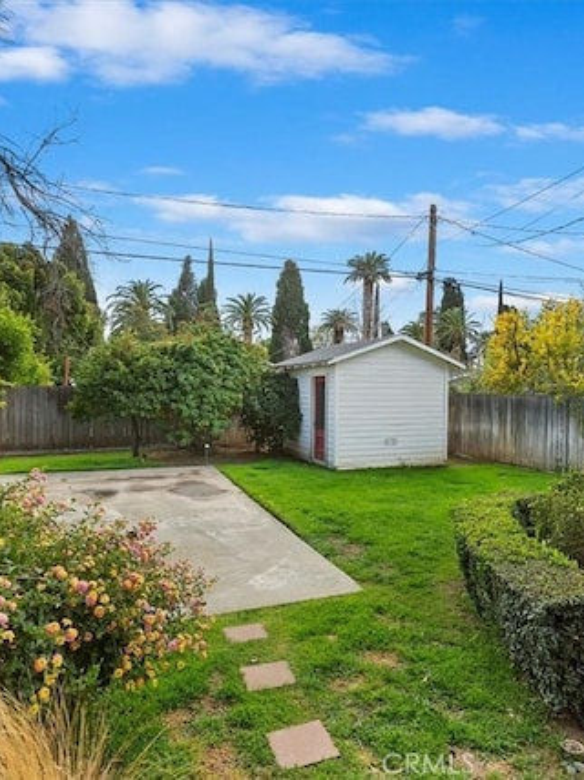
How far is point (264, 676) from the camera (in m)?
3.14
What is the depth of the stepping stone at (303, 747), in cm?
252.7
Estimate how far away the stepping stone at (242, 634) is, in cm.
371.1
